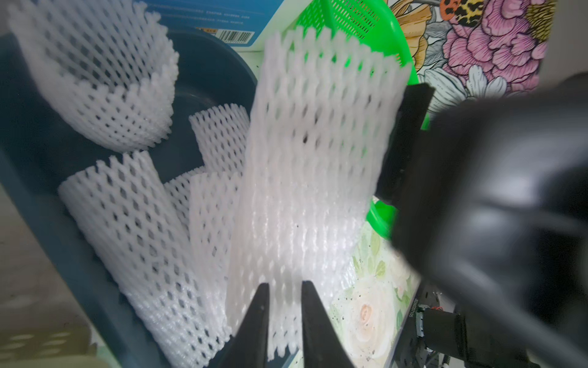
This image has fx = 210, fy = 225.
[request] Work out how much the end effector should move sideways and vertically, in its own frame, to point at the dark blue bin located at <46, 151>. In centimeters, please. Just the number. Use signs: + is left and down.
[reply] [16.5, -4.0]
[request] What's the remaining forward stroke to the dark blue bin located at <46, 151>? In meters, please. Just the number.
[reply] 0.071
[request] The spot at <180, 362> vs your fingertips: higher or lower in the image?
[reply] lower
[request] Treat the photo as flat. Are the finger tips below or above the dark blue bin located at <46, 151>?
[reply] below
